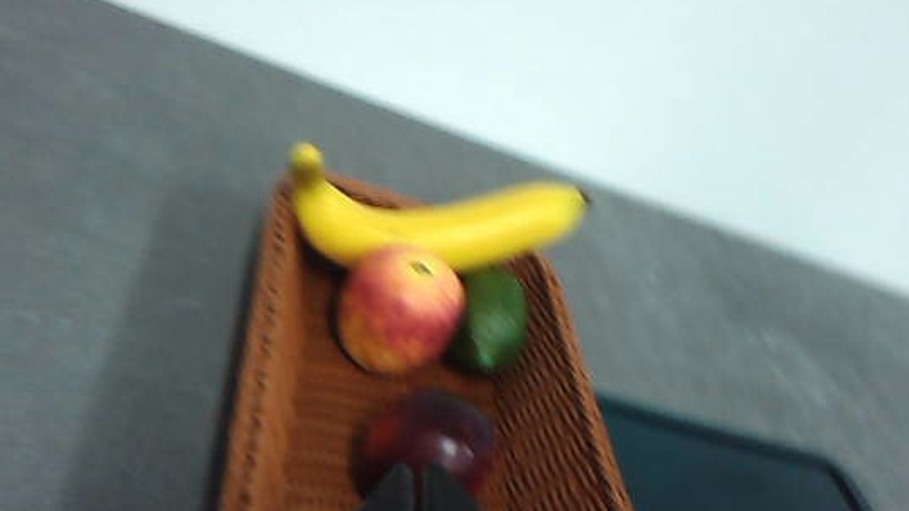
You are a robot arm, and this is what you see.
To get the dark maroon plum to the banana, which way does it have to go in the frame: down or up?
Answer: Up.
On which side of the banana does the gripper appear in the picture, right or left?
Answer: Left.
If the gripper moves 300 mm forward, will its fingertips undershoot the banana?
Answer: Yep.
